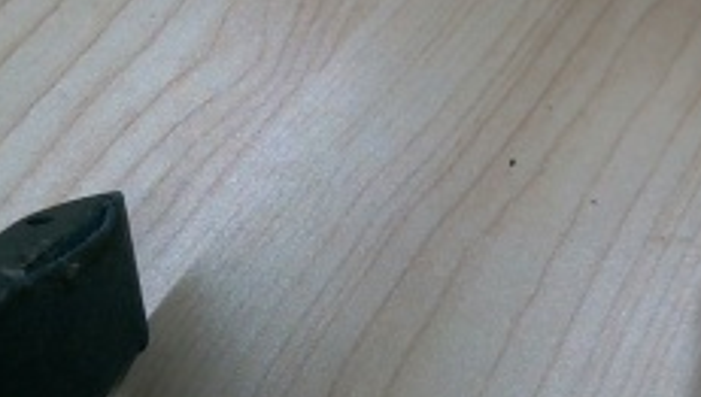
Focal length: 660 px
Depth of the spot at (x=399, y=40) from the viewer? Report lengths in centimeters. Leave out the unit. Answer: 12
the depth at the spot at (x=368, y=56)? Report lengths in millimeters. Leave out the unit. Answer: 114
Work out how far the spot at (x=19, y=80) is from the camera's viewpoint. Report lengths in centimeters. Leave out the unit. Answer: 12
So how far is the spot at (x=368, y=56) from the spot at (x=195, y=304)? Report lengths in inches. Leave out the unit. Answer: 2
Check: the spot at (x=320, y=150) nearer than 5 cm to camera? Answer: No.
